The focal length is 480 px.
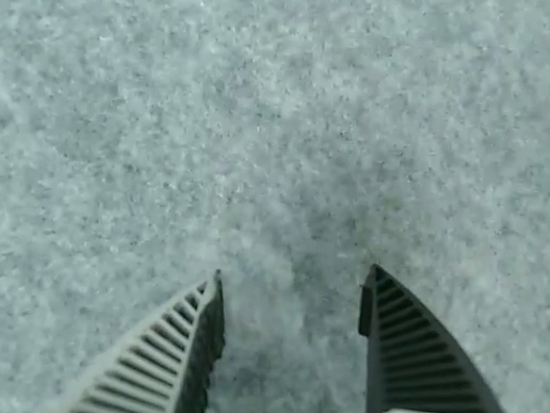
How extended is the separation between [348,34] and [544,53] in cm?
8.2

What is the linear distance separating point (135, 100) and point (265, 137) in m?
0.038

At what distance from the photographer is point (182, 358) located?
0.096 metres

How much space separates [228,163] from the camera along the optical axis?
139mm

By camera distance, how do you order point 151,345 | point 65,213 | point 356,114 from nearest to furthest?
point 151,345
point 65,213
point 356,114

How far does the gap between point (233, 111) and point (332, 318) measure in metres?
0.069

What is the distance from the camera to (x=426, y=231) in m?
0.160

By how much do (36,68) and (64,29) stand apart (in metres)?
0.013

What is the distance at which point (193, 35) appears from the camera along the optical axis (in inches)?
5.49

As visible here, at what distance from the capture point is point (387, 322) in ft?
0.350

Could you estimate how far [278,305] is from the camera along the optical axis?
140mm

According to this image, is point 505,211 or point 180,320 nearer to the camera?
point 180,320

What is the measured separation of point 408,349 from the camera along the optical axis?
97 millimetres

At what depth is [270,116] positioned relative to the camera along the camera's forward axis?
14.5 centimetres

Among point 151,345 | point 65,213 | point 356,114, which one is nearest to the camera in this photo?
point 151,345

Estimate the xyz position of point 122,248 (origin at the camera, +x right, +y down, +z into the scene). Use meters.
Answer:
(-0.041, 0.011, 0.128)

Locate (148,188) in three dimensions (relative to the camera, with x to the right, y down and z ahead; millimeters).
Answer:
(-34, -5, 132)

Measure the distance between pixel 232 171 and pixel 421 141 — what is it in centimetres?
6.7

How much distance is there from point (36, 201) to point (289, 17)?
90mm

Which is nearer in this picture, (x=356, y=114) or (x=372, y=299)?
(x=372, y=299)

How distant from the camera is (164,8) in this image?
138mm

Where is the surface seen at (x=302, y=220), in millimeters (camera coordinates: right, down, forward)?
(8, 4, 145)
